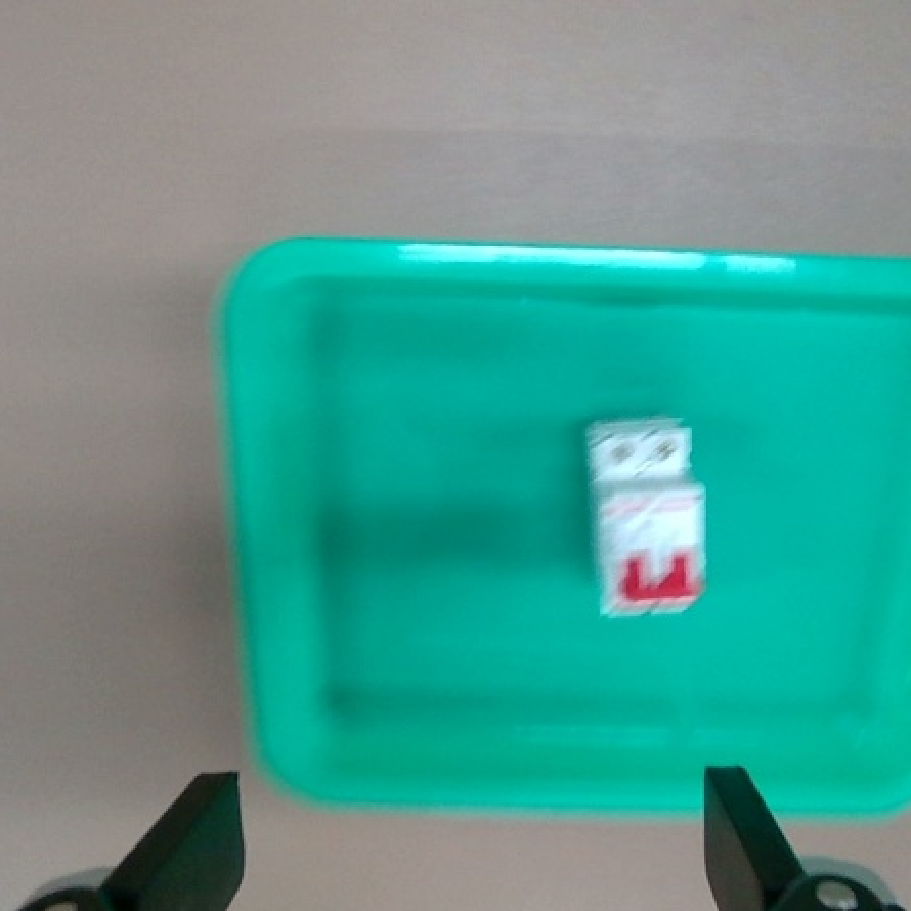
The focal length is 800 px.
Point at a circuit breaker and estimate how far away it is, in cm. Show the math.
Pixel: (641, 521)
Edge pixels: (642, 420), (657, 612)
Size in pixels = √((657 − 642)² + (612 − 420)²) = 193 px
Real size ≈ 7.7 cm
Depth = focal length × real size / size in pixels = 800 × 7.7 / 193 = 31.9 cm
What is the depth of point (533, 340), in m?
0.341
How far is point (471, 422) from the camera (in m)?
0.352
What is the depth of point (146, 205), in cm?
32.4
